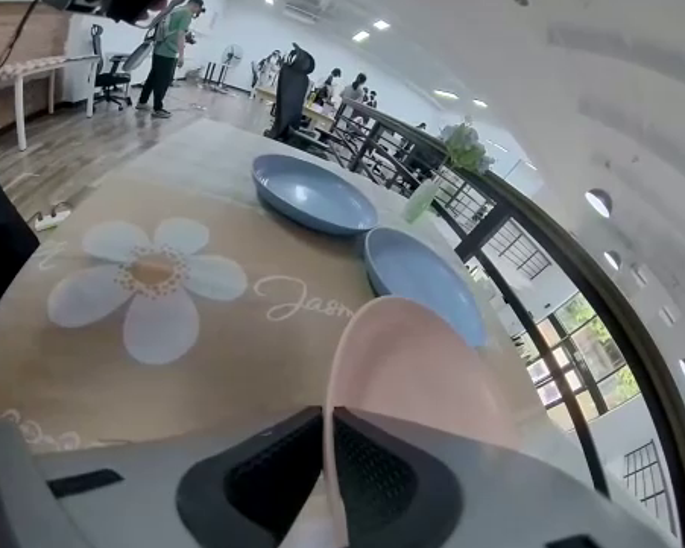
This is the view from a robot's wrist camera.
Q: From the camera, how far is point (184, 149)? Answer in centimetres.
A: 35.4 cm
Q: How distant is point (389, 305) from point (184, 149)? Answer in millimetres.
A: 461 mm
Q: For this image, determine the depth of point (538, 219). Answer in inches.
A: 21.5 in
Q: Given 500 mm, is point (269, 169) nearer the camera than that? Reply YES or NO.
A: YES
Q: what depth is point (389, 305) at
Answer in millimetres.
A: 167 mm
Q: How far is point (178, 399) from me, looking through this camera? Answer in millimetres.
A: 120 mm
